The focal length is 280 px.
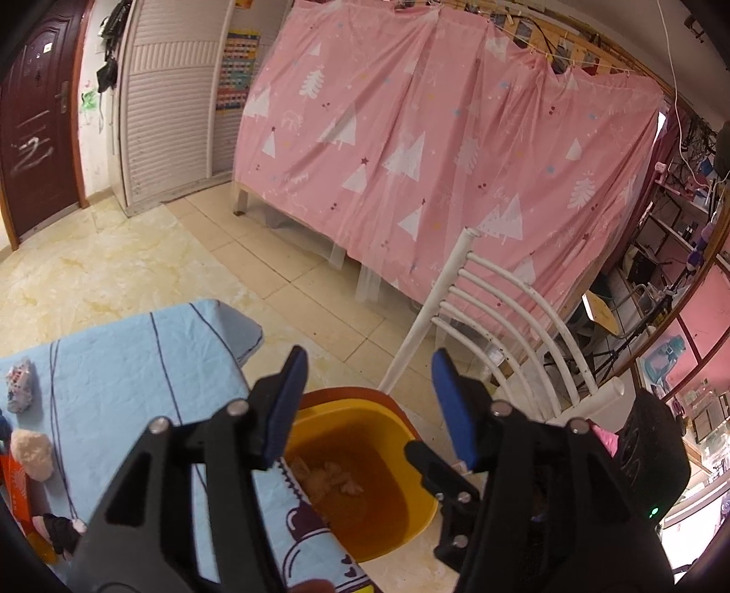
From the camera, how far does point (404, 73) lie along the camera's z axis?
97.4 centimetres

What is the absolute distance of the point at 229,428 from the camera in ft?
0.213

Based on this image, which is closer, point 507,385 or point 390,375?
point 507,385

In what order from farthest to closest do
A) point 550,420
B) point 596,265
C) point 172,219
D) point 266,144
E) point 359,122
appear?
point 172,219 → point 266,144 → point 359,122 → point 596,265 → point 550,420

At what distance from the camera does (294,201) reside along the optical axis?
1.436 m

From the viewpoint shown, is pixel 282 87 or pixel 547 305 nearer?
pixel 547 305

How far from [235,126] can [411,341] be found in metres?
2.298

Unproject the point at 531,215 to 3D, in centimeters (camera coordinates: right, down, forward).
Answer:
(67.8, -30.3, 101.4)

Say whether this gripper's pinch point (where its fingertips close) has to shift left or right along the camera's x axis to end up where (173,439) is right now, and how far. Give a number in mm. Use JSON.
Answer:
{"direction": "left", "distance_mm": 59}

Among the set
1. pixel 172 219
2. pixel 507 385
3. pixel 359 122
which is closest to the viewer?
pixel 507 385

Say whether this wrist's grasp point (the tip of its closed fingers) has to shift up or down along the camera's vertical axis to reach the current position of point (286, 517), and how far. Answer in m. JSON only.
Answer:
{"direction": "down", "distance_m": 0.153}

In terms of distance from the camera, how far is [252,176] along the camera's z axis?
1511 millimetres

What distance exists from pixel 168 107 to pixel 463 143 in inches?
73.70

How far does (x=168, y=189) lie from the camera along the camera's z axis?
1653 millimetres

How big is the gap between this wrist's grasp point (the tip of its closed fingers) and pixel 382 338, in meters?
1.227

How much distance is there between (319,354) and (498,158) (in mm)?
1137

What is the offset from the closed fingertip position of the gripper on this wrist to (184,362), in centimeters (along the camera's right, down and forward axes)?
(-19.2, 4.3, 10.9)

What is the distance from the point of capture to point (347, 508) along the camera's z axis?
418mm

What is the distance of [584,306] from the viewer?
4.627 ft

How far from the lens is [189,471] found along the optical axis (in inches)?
2.38

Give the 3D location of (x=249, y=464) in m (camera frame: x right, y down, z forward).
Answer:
(-0.033, 0.049, 0.062)

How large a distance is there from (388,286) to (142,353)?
1288 mm

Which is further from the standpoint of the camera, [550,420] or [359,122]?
[359,122]

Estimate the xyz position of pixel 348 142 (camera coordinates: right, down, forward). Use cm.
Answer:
(-9.8, -69.3, 120.8)

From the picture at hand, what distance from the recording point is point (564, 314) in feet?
3.020

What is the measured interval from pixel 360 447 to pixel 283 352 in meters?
0.766

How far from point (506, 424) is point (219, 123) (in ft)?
8.060
